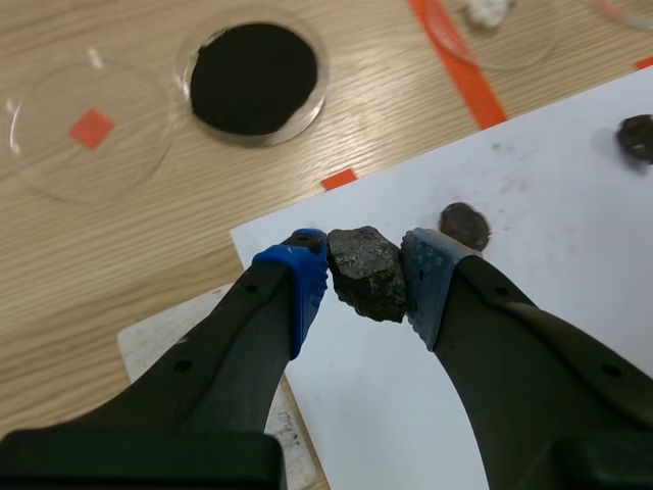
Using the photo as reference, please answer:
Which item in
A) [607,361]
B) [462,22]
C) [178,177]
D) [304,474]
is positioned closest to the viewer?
[607,361]

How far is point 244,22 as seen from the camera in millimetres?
248

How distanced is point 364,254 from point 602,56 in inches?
9.39

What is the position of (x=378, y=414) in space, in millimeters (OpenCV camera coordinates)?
(23, 80, 196)

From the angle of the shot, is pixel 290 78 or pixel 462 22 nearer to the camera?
pixel 290 78

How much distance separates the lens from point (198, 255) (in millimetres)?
212

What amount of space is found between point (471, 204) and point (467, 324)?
13.5 centimetres

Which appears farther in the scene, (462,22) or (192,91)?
(462,22)

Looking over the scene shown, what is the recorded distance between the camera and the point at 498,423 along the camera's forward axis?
0.313ft

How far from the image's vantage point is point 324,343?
204 millimetres

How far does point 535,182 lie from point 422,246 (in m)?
0.143

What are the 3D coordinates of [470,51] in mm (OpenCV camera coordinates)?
(89, -127, 252)

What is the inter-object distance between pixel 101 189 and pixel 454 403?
0.218 metres

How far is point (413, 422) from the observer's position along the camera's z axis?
7.73 inches

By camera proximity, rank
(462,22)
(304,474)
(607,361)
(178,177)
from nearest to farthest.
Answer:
(607,361) → (304,474) → (178,177) → (462,22)

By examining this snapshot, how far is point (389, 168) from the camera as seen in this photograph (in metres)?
0.230

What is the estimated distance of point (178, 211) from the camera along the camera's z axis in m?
0.218

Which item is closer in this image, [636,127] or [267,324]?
[267,324]

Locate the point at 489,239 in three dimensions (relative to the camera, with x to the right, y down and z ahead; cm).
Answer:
(8.3, -0.7, 21.0)

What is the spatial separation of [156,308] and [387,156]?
15.0 cm

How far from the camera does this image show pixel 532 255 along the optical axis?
0.724ft

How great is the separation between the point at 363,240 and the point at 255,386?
6.5cm

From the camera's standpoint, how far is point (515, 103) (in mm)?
244
